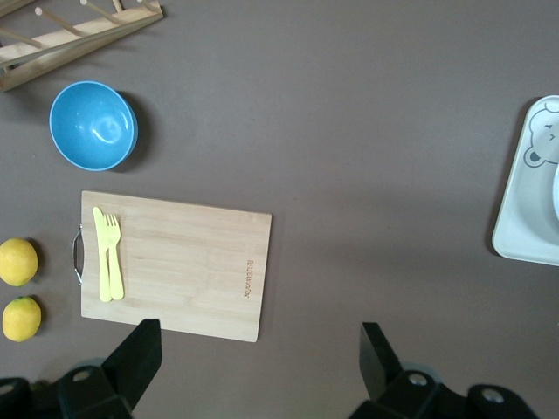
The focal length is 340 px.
Query: Estimate the camera's range to the surface at 512,202. Round it. Reply in plain English.
Result: Roughly 0.55 metres.
Query: Work out how far the surface at 20,312 is from the camera's viewpoint. Round it. Reply in plain English.
Result: Close to 0.60 metres.
Query: Q: distance between the surface at 413,352 and the surface at 512,202? Round it. Reply in plain English.
Result: About 0.31 metres apart.
Query: How far is the surface at 182,188 away from the surface at 247,374? Round it. Reply in plain English.
Result: 0.37 metres
Query: what depth is the surface at 216,89 at
Round it. Reply in plain English.
Result: It's about 0.55 metres away.
Query: Taking depth into account, what's the distance between the surface at 162,213 and the surface at 20,312? Round it. Reply in plain English.
Result: Just about 0.32 metres.
Query: the depth at the surface at 182,188? Round it. Reply in plain English.
Result: That's 0.58 metres.
